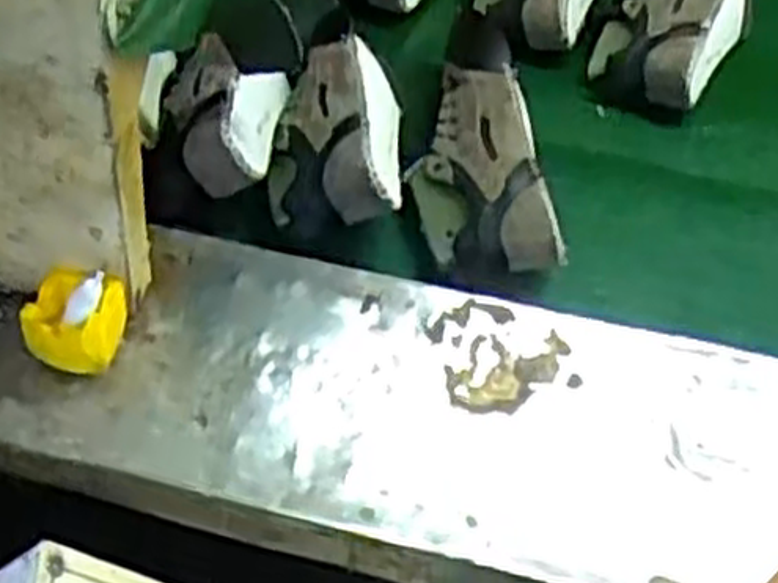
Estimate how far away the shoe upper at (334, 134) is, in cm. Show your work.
Opposite edges: (349, 32), (349, 226)
Real size ≈ 18.0 cm
Size in pixels = 226 − 32 = 194 px
Focal length ≈ 1130 px
Depth = focal length × real size ÷ size in pixels = 1130 × 18.0 ÷ 194 = 104.8 cm
